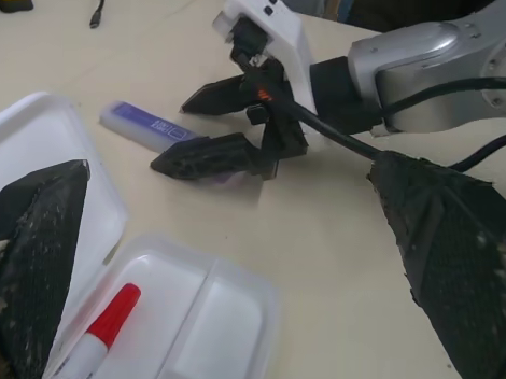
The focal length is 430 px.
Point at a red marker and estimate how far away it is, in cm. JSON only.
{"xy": [101, 334], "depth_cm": 19.1}
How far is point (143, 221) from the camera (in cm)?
25.5
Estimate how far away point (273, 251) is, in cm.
24.6
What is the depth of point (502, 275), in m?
0.062
